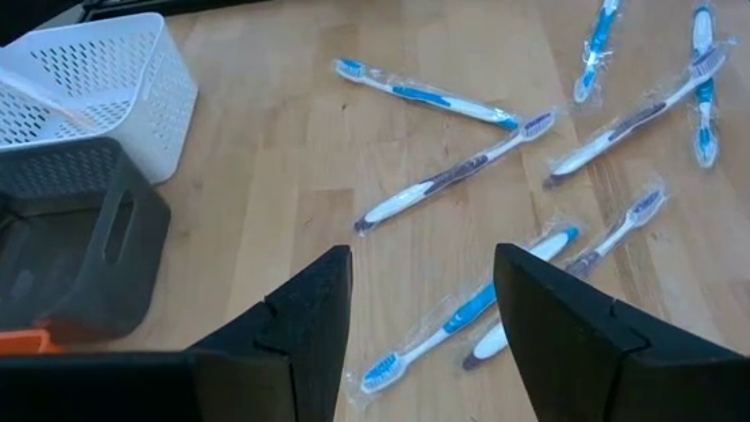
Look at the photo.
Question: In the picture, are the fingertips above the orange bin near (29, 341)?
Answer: Yes

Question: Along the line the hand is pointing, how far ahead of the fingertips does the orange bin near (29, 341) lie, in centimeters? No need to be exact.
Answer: About 13 centimeters

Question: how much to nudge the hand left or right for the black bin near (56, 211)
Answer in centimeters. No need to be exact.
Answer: Left by 32 centimeters

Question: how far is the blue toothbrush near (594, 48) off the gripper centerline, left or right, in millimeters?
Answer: Right by 185 millimeters

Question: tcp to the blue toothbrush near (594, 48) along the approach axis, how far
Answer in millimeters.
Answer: About 320 millimeters

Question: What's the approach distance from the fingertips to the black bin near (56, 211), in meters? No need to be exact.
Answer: About 0.28 meters

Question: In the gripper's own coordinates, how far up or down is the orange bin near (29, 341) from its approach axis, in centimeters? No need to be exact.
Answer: Down by 14 centimeters

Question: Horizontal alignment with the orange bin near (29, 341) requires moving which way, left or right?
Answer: Left

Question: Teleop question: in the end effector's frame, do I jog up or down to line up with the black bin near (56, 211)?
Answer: Down

